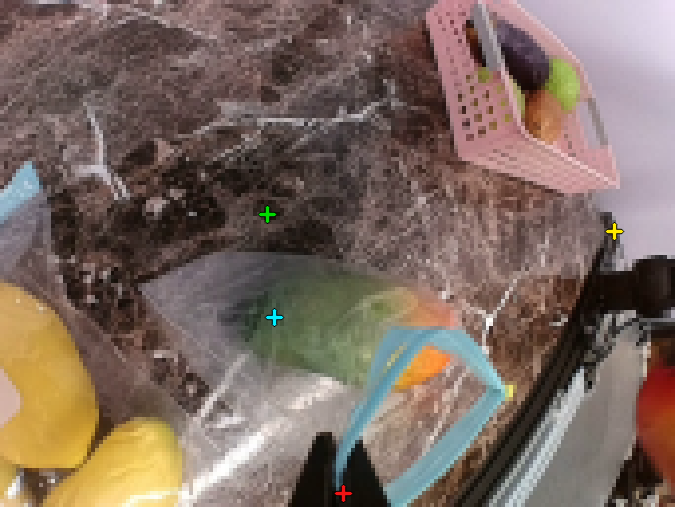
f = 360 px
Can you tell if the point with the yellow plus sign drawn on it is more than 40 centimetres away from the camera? Yes
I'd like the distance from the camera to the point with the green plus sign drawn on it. 22.2 centimetres
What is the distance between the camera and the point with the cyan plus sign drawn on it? 19.8 centimetres
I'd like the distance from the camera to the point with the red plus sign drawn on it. 6.5 centimetres
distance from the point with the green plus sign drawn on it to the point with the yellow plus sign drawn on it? 70.0 centimetres
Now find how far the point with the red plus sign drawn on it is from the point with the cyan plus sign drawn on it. 13.8 centimetres
